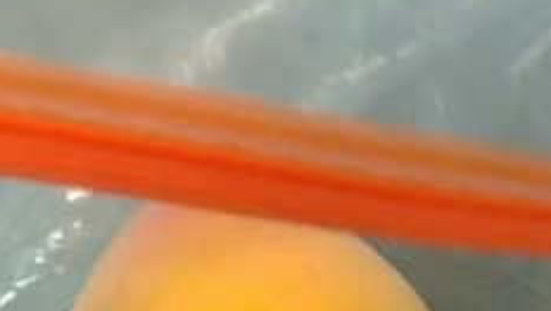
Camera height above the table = 219 millimeters.
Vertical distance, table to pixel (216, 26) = 0 millimeters.
